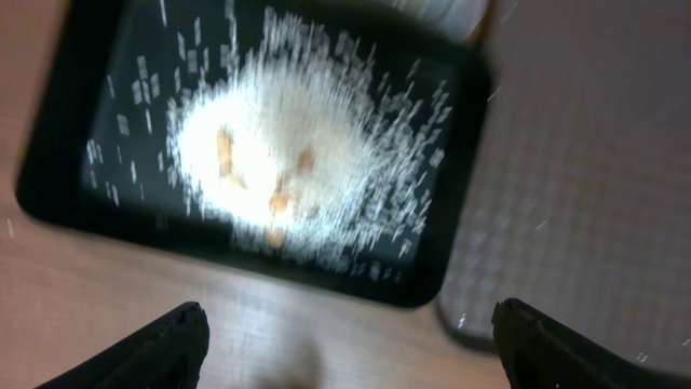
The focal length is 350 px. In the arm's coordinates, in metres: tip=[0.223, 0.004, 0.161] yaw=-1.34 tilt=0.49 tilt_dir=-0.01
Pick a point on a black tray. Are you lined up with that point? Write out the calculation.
Black tray: at (56, 199)
Where the gripper would land: (317, 244)
Gap right in the picture ~ -0.173 m
Gap up in the picture ~ 0.031 m
Picture right, in the arm's axes = (cos(yaw), sin(yaw)) = (cos(-1.34), sin(-1.34)) = (0.229, -0.973)
Picture up, in the arm's axes = (-sin(yaw), cos(yaw)) = (0.973, 0.229)
Move = gap right * picture right + gap up * picture up = -0.173 * (0.229, -0.973) + 0.031 * (0.973, 0.229) = (-0.009, 0.175) m
Target = tip + move = (0.223, 0.004) + (-0.009, 0.175) = (0.214, 0.179) m
Length of the move = sqrt((-0.009)**2 + 0.175**2) = 0.175 m
Lined up (within 0.02 m)? 0.175 >= 0.02, so no
